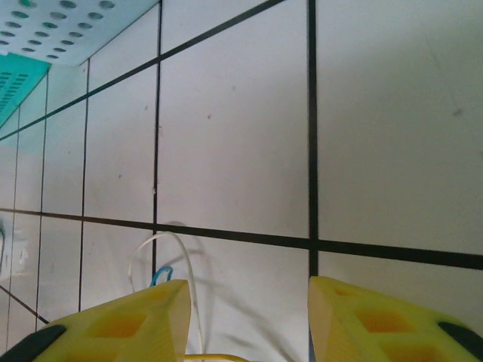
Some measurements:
Input: Which ways, and how much each, should the gripper shift so its fingertips land on the green basket located at (x=20, y=72)?
Output: Using the gripper's own axes, the move from the fingertips to the green basket located at (x=20, y=72) is 21.7 cm left, 4.2 cm up and 23.5 cm forward.
